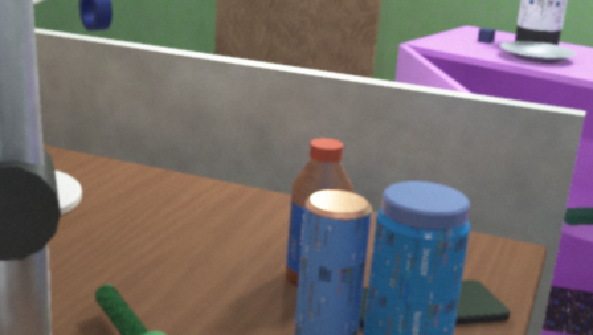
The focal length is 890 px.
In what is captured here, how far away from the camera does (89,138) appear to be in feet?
4.243

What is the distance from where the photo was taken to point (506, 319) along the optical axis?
0.821 meters

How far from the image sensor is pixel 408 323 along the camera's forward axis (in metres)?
0.679

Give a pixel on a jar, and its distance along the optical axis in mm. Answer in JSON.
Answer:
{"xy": [414, 284], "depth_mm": 667}

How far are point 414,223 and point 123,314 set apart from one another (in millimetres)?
252

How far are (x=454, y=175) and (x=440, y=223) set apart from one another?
477 mm

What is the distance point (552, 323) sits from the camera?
1.889 m

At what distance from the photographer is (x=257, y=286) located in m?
0.849

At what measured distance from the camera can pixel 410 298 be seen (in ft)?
2.203

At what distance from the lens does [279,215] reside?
1.018 metres

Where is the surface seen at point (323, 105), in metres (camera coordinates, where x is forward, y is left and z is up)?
(1.153, -0.035, 0.080)

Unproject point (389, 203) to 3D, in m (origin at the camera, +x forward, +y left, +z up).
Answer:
(0.667, -0.069, -0.027)

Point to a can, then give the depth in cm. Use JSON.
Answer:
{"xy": [331, 274], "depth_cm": 70.2}

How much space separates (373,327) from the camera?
69.8cm

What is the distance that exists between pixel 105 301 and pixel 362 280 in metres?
0.219

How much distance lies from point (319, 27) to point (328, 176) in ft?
6.460
